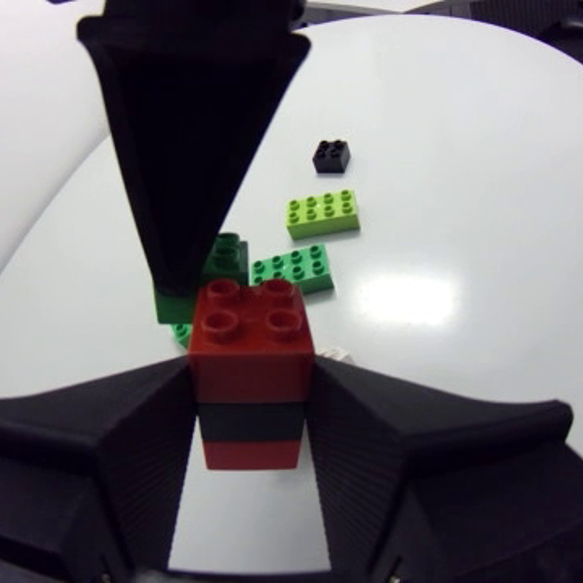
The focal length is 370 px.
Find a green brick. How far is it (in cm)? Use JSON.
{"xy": [324, 212], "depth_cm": 30.9}
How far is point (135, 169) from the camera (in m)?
0.085
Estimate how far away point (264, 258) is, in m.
0.334
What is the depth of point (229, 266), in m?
0.126
